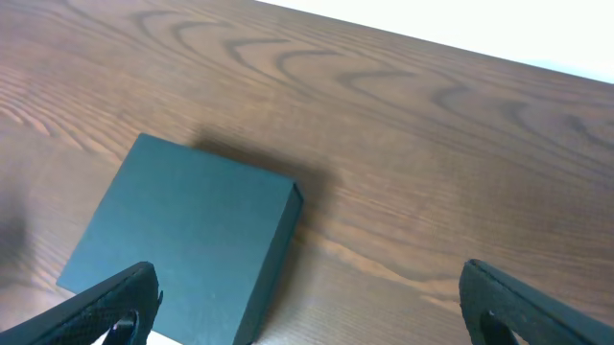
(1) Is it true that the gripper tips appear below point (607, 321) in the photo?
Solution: no
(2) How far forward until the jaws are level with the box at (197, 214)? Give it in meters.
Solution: 0.204 metres
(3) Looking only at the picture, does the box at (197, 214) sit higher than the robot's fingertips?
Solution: yes
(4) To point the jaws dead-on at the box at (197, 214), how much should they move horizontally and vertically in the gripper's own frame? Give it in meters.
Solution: 0.113 metres to the left, 0.105 metres down
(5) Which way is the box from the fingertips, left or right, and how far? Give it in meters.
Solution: 0.113 metres to the left
